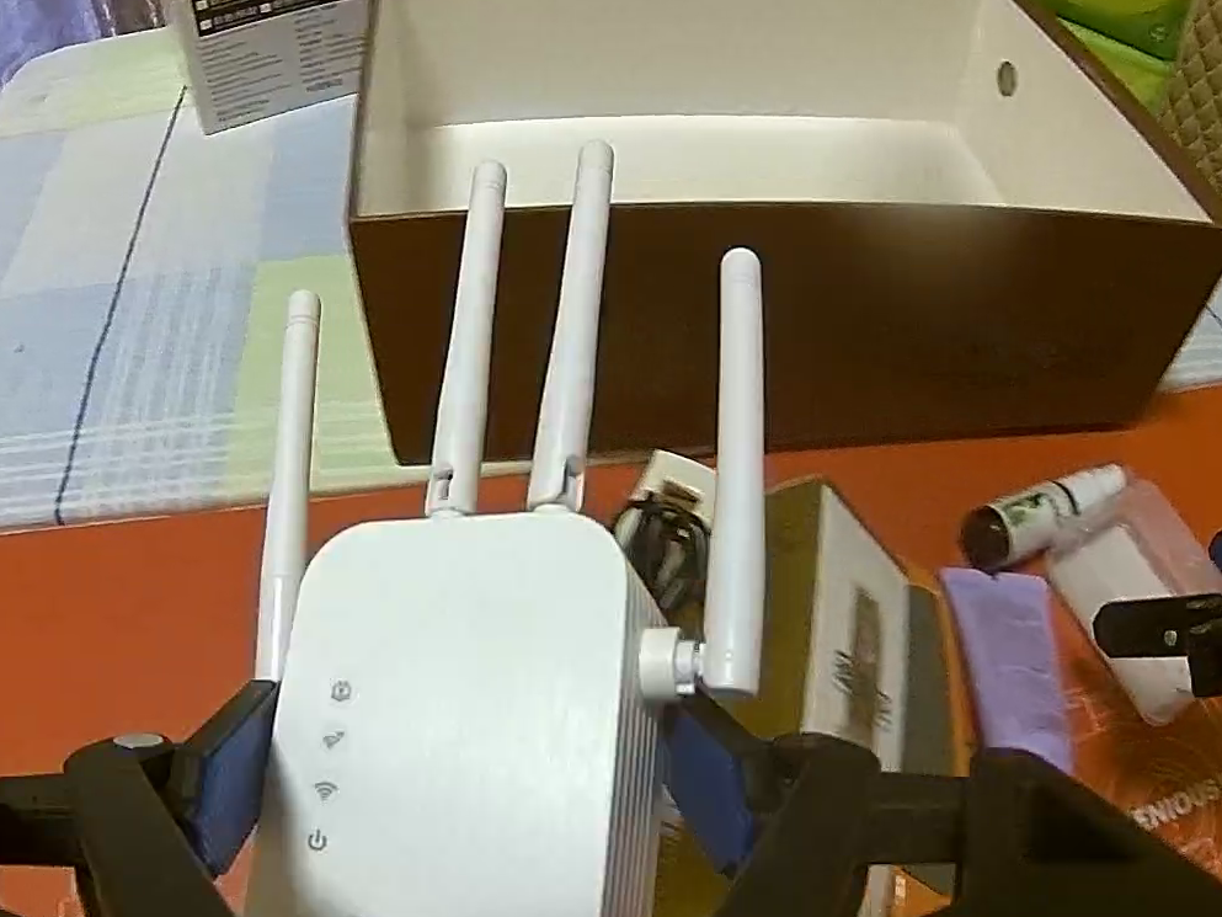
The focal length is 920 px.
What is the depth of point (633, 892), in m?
0.117
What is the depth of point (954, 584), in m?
0.307
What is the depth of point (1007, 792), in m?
0.078
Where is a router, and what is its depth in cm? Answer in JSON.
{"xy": [480, 680], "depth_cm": 12.3}
